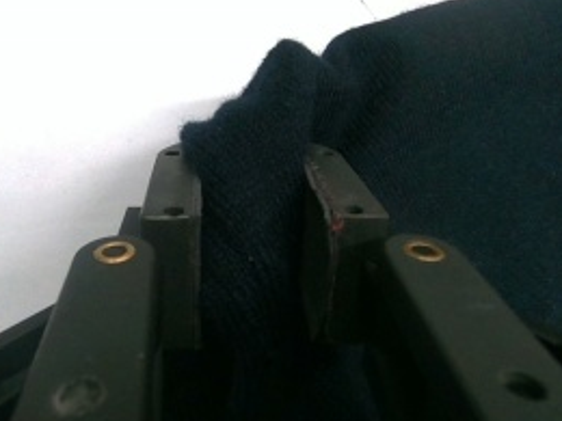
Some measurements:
From this vantage point, how far off is the spot at (266, 352)? Measure in mm.
=> 87 millimeters or so.
Where in the image can you see the cloth? Answer N/A if you can't see it.
=> (249, 214)
how far away is the spot at (517, 279) from the spot at (208, 333)
Measure in mm.
=> 70 millimeters
